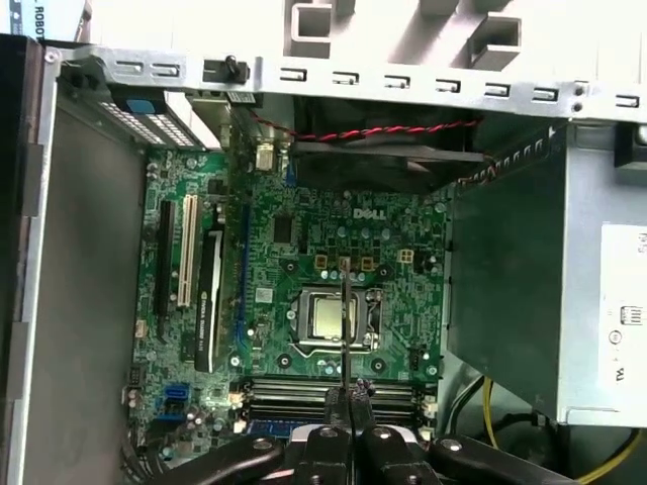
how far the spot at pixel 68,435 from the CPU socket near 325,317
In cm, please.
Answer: Approximately 18.3 cm.
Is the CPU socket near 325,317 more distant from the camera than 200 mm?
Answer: Yes.
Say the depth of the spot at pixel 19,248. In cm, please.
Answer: Approximately 16.5 cm.
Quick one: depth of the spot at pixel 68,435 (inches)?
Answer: Approximately 9.4 in.
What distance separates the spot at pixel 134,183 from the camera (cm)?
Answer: Approximately 30.8 cm.
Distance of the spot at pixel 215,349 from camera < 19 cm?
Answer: No.
